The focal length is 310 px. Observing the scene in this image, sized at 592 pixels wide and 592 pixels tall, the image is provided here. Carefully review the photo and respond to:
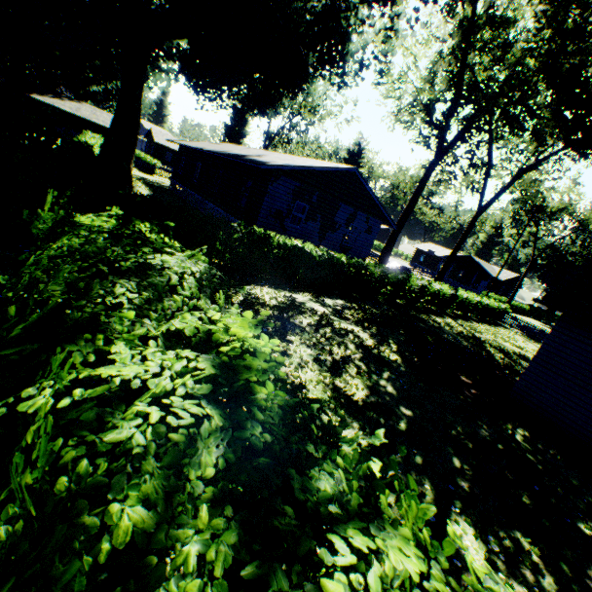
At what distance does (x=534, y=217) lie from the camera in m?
45.7

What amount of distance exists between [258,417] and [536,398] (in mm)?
11581

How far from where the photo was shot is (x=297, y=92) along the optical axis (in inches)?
808

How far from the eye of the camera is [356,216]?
22.0 meters

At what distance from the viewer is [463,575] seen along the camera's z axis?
104cm

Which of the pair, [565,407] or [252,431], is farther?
[565,407]

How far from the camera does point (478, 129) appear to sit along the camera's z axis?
20.0 m

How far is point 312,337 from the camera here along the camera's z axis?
29.7ft

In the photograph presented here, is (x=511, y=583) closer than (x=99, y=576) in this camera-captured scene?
No

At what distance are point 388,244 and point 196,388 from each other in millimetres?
25537

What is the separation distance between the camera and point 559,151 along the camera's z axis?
71.9 ft

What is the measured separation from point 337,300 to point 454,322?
10.9 meters

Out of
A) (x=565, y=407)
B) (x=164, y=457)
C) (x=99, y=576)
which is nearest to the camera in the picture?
(x=164, y=457)

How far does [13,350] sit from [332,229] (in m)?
20.8

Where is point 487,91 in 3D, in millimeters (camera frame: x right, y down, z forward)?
(12165, -13006, 19702)

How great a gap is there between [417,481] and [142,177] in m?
37.4

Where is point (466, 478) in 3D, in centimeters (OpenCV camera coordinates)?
(302, 323, 546)

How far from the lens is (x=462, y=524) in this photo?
14.7 feet

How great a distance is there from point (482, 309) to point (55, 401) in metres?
31.7

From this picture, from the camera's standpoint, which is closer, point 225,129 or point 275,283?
point 275,283

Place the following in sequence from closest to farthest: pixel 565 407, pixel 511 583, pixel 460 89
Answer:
pixel 511 583
pixel 565 407
pixel 460 89

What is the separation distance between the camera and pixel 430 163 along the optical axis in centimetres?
2370

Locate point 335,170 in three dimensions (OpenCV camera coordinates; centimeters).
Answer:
(248, -780, 1944)
